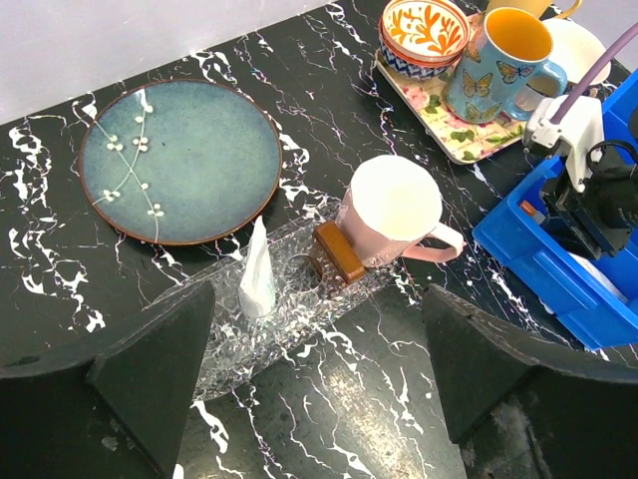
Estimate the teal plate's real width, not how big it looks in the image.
212 millimeters

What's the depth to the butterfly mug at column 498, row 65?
440 millimeters

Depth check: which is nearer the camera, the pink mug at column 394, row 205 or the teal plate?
The pink mug

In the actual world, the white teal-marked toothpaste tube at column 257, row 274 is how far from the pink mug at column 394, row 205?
142 millimeters

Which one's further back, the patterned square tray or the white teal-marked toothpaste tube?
The patterned square tray

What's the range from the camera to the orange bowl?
539 millimeters

